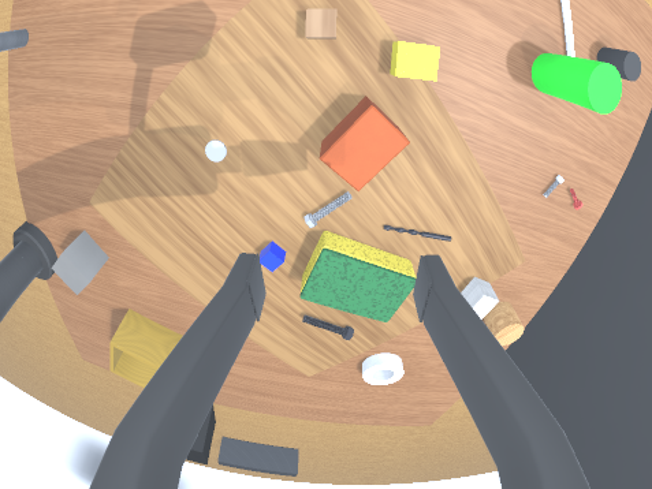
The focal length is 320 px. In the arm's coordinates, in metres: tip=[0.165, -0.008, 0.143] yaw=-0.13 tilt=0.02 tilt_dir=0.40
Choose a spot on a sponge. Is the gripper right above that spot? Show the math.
Sponge: pixel (357, 277)
Spot straight below the gripper: (337, 157)
Gap right in the picture ≈ 0.020 m
Gap up in the picture ≈ -0.105 m
Picture right, in the arm's axes = (cos(yaw), sin(yaw)) = (cos(-0.13), sin(-0.13)) = (0.992, -0.130)
Picture up, in the arm's axes = (-sin(yaw), cos(yaw)) = (0.130, 0.992)
Move = gap right · picture right + gap up · picture up = 0.020 · (0.992, -0.130) + (-0.105) · (0.130, 0.992) = (0.006, -0.107) m
Goal = tip + move = (0.165, -0.008) + (0.006, -0.107) = (0.171, -0.115) m
Distance to move = √(0.006² + (-0.107)²) = 0.107 m
Lined up (within 0.02 m)? 0.107 ≥ 0.02, so no
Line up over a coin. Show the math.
Coin: pixel (215, 150)
Spot straight below the gripper: (337, 157)
Gap right in the picture ≈ -0.109 m
Gap up in the picture ≈ 0.010 m
Picture right, in the arm's axes = (cos(yaw), sin(yaw)) = (cos(-0.13), sin(-0.13)) = (0.992, -0.130)
Picture up, in the arm's axes = (-sin(yaw), cos(yaw)) = (0.130, 0.992)
Move = gap right · picture right + gap up · picture up = -0.109 · (0.992, -0.130) + 0.010 · (0.130, 0.992) = (-0.107, 0.024) m
Goal = tip + move = (0.165, -0.008) + (-0.107, 0.024) = (0.058, 0.016) m
Distance to move = √((-0.107)² + 0.024²) = 0.110 m
Lined up before moving (within 0.02 m)? 0.110 ≥ 0.02, so no
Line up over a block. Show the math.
Block: pixel (362, 144)
Spot straight below the gripper: (337, 157)
Gap right in the picture ≈ 0.018 m
Gap up in the picture ≈ 0.028 m
Picture right, in the arm's axes = (cos(yaw), sin(yaw)) = (cos(-0.13), sin(-0.13)) = (0.992, -0.130)
Picture up, in the arm's axes = (-sin(yaw), cos(yaw)) = (0.130, 0.992)
Move = gap right · picture right + gap up · picture up = 0.018 · (0.992, -0.130) + 0.028 · (0.130, 0.992) = (0.021, 0.025) m
Goal = tip + move = (0.165, -0.008) + (0.021, 0.025) = (0.186, 0.017) m
Distance to move = √(0.021² + 0.025²) = 0.033 m
Lined up before moving (within 0.02 m)? 0.033 ≥ 0.02, so no
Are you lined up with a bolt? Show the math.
Bolt: pixel (326, 209)
Spot straight below the gripper: (337, 157)
Gap right in the picture ≈ -0.010 m
Gap up in the picture ≈ -0.047 m
Picture right, in the arm's axes = (cos(yaw), sin(yaw)) = (cos(-0.13), sin(-0.13)) = (0.992, -0.130)
Picture up, in the arm's axes = (-sin(yaw), cos(yaw)) = (0.130, 0.992)
Move = gap right · picture right + gap up · picture up = -0.010 · (0.992, -0.130) + (-0.047) · (0.130, 0.992) = (-0.016, -0.045) m
Goal = tip + move = (0.165, -0.008) + (-0.016, -0.045) = (0.149, -0.053) m
Distance to move = √((-0.016)² + (-0.045)²) = 0.048 m
Lined up (within 0.02 m)? 0.048 ≥ 0.02, so no
